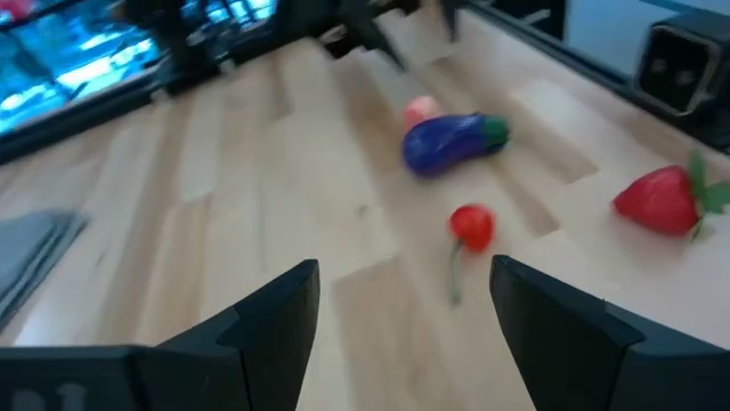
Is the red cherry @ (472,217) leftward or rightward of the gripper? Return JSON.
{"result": "right"}

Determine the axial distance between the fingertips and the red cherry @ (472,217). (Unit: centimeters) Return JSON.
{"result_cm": 9.4}

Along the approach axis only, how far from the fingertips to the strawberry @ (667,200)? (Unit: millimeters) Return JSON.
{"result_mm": 69}

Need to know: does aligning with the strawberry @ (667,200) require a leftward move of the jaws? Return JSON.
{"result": false}

